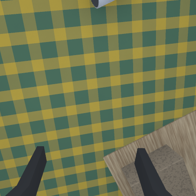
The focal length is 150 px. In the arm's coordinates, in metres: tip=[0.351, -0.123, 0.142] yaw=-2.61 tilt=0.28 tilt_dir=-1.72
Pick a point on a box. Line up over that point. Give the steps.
Box: at (166, 171)
Where the gripper would land: (78, 114)
Error right in the image ≈ 0.108 m
Error up in the image ≈ -0.071 m
Image right, in the arm's axes = (cos(yaw), sin(yaw)) = (cos(-2.61), sin(-2.61)) = (-0.862, -0.507)
Image up, in the arm's axes = (-sin(yaw), cos(yaw)) = (0.507, -0.862)
Move = error right × image right + error up × image up = 0.108 × (-0.862, -0.507) + (-0.071) × (0.507, -0.862) = (-0.129, 0.006) m
Target = tip + move = (0.351, -0.123) + (-0.129, 0.006) = (0.222, -0.117) m
Distance to move = √((-0.129)² + 0.006²) = 0.129 m
Lined up already (within 0.02 m)? 0.129 ≥ 0.02, so no
